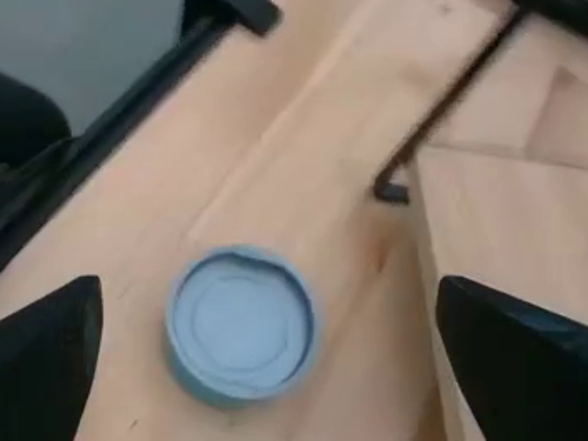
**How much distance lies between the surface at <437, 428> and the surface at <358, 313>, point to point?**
About 2.4 in, straight-line.

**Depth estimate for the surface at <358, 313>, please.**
It's about 10.6 in away.

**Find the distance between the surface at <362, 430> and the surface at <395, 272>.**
It comes to 3.2 in.

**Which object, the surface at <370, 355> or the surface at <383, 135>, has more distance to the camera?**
Farther: the surface at <383, 135>

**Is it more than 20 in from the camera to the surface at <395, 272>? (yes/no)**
no

